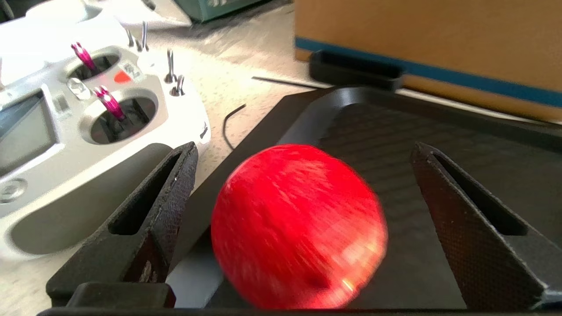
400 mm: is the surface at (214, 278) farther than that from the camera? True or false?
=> false
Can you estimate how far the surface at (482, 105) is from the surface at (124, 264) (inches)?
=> About 12.0 in, straight-line.
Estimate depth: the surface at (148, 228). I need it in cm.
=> Estimated at 7.6 cm.
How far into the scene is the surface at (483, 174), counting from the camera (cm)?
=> It's 20.5 cm away.
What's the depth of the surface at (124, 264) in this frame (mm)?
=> 68 mm or so.
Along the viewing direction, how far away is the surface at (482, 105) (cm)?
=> It's roughly 26.2 cm from the lens.
